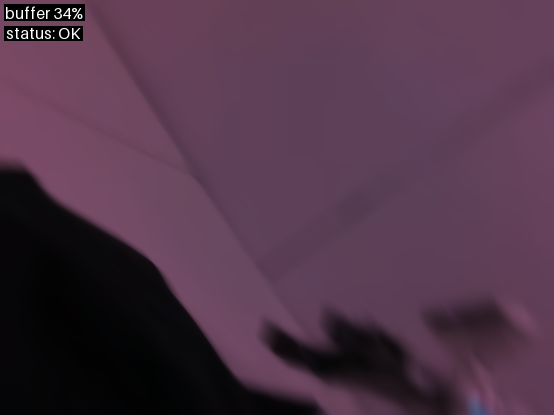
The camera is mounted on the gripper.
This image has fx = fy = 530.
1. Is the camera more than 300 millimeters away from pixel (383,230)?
Yes
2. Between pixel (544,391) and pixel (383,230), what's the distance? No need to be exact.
304 millimeters
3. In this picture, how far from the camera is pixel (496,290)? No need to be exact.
741 millimeters
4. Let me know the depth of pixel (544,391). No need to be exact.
722 millimeters
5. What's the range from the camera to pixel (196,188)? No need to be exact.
798 millimeters
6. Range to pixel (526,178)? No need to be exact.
738 millimeters
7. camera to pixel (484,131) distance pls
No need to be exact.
754 millimeters
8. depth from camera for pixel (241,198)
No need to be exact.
832 millimeters
